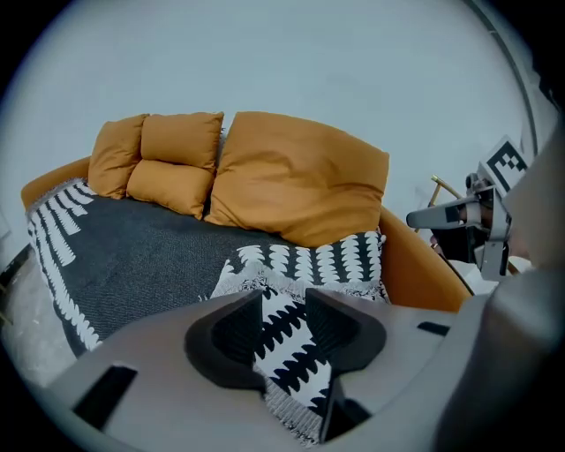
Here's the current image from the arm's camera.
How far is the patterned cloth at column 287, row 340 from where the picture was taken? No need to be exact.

15 cm

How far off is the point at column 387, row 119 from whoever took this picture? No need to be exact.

37 cm

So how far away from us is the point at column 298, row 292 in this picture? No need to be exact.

24 cm

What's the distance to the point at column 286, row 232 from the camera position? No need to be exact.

35 cm

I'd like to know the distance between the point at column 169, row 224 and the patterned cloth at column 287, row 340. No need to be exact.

38 cm

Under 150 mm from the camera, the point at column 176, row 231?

Nope

